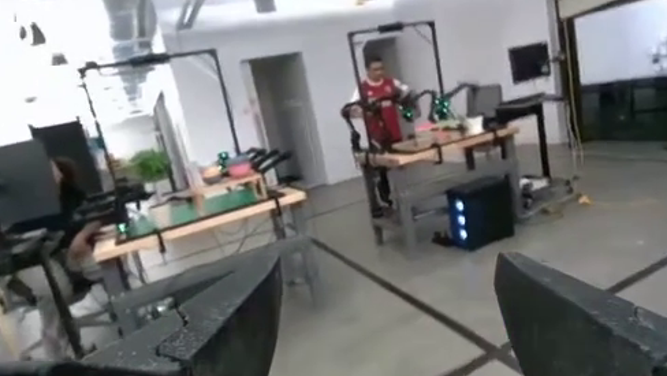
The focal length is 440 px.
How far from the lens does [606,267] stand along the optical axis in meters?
2.573

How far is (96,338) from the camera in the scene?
2890 mm

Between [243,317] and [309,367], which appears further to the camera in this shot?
[309,367]

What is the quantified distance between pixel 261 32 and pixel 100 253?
3.796 metres

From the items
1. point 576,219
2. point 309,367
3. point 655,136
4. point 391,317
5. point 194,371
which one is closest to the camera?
point 194,371

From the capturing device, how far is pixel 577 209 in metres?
3.544

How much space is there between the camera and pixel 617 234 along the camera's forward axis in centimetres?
295.5

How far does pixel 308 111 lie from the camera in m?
5.588

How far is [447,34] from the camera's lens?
5.323 meters

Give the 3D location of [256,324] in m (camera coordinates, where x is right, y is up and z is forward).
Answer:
(-0.015, -0.026, 0.086)

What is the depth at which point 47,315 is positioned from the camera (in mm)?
2687

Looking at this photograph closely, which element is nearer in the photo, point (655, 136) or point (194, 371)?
point (194, 371)

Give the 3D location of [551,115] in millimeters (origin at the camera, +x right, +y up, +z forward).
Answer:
(2448, 814, 4881)

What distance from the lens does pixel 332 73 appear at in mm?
5572

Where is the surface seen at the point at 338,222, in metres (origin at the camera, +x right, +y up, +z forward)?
(0.051, -0.353, 4.555)

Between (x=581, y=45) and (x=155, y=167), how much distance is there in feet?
12.705

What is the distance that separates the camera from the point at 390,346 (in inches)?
90.70

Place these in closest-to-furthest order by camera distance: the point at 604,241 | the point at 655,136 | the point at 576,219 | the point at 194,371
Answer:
the point at 194,371 → the point at 604,241 → the point at 576,219 → the point at 655,136

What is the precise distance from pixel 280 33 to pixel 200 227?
363.3cm

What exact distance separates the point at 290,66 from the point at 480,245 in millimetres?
3410

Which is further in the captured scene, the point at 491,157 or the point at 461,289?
the point at 491,157

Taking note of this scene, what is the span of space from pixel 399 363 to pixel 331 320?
64.1cm

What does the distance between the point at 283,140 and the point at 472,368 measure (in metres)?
4.201
